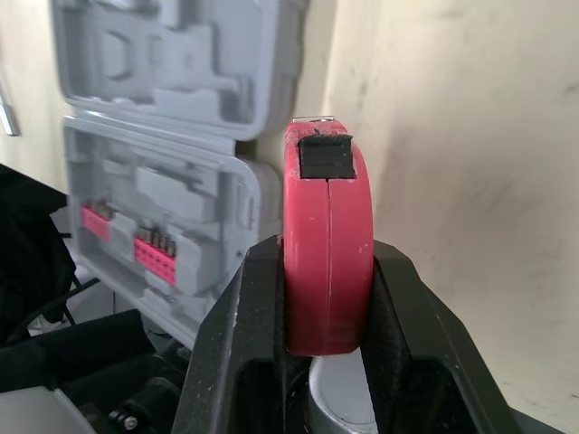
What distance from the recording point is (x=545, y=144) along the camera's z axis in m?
0.11

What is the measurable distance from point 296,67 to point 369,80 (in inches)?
1.33

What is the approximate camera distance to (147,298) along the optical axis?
0.737ft

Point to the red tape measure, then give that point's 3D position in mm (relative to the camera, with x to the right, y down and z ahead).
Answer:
(321, 181), at (7, -8, 73)

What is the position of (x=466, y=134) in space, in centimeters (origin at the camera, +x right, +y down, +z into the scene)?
(6.1, -2.9, 12.2)

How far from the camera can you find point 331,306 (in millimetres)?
69

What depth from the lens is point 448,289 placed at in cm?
13.5

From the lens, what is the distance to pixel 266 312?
0.06m

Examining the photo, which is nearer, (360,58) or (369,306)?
(369,306)

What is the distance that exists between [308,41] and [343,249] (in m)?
0.12

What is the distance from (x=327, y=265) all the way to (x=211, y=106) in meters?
0.13

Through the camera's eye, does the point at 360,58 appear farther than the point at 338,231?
Yes

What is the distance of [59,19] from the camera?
23.5 centimetres

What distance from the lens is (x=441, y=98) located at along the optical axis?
125mm

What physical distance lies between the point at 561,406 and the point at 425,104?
0.11 m

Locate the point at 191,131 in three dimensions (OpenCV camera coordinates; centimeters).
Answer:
(-5.0, -4.4, 18.0)

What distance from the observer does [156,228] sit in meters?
0.23

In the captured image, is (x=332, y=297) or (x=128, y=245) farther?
(x=128, y=245)
